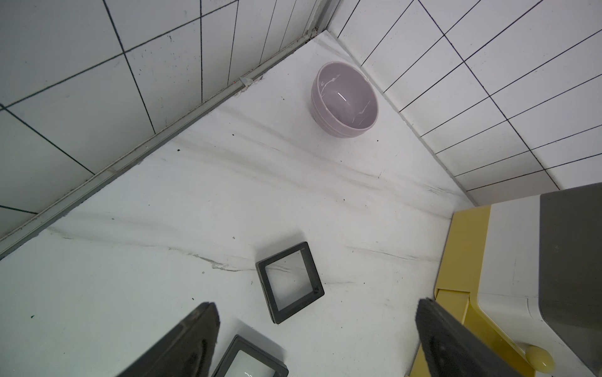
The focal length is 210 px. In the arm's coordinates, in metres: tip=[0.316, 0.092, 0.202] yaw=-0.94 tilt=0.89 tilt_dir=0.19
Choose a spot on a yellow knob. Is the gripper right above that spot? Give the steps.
Yellow knob: at (540, 359)
Where the gripper would land: (238, 280)
Error right in the image ~ 0.398 m
Error up in the image ~ -0.103 m
Image right, in the arm's axes = (cos(yaw), sin(yaw)) = (cos(-0.94), sin(-0.94)) = (0.590, -0.808)
Image up, in the arm's axes = (-sin(yaw), cos(yaw)) = (0.808, 0.590)
Move = error right * image right + error up * image up = 0.398 * (0.590, -0.808) + (-0.103) * (0.808, 0.590) = (0.152, -0.382) m
Goal = tip + move = (0.316, 0.092) + (0.152, -0.382) = (0.468, -0.290) m
Distance to move = sqrt(0.152**2 + (-0.382)**2) = 0.411 m
Lined up (within 0.02 m)? 0.411 >= 0.02, so no
